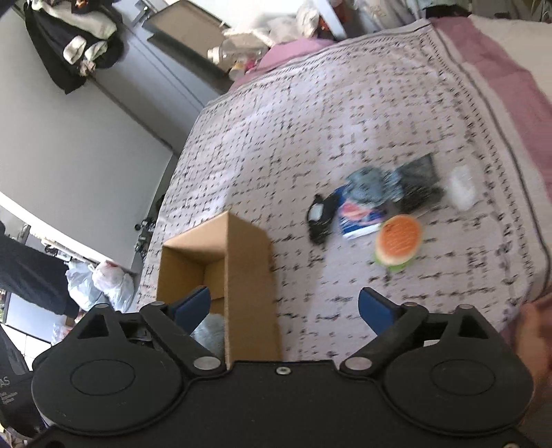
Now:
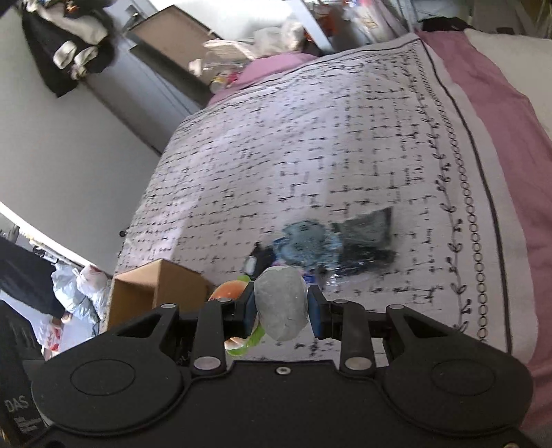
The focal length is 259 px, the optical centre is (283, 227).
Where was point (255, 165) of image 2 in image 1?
[298, 133]
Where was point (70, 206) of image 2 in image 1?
[84, 202]
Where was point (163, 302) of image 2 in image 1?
[234, 250]
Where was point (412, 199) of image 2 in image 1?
[449, 150]
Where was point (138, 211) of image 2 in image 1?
[170, 190]
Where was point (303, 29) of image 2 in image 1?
[318, 17]
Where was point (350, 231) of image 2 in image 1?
[404, 173]
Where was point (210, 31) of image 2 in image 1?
[222, 23]
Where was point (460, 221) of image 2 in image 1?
[489, 165]
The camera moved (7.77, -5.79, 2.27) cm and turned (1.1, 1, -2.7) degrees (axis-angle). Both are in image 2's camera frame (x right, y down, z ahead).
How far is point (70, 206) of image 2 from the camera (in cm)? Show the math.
Same point in image 1: (84, 202)
Lens distortion: too large to triangulate
Estimated depth ~ 109.0 cm
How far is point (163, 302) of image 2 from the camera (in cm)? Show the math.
Same point in image 1: (234, 250)
Lens distortion: too large to triangulate
Estimated depth ~ 27.1 cm
